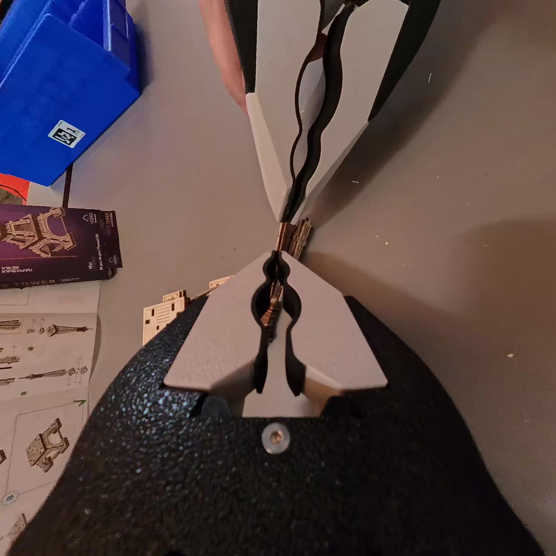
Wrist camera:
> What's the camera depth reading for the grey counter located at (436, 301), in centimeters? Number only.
13.0
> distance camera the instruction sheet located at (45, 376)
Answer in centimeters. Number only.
23.5
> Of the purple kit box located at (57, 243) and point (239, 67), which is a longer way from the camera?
purple kit box located at (57, 243)
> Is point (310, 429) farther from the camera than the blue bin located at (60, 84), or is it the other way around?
blue bin located at (60, 84)
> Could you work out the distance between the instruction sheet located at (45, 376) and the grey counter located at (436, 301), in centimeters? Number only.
35.0
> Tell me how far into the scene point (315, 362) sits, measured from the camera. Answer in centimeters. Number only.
7.0
